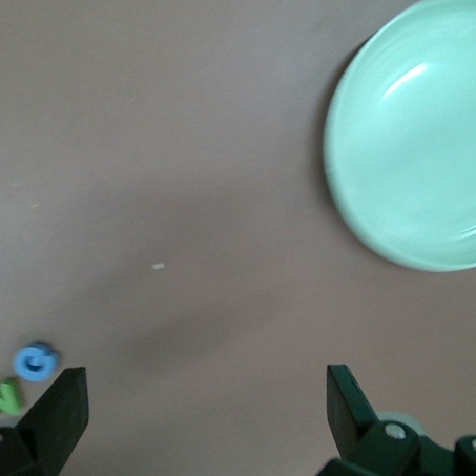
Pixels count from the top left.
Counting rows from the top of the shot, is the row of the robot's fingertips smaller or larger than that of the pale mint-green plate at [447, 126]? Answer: Larger.
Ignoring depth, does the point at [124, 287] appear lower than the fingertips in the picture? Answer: No.
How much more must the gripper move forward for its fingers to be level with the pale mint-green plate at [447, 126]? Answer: 15.9 cm.
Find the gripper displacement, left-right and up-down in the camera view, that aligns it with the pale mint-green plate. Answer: 17.6 cm to the right; 11.8 cm up.
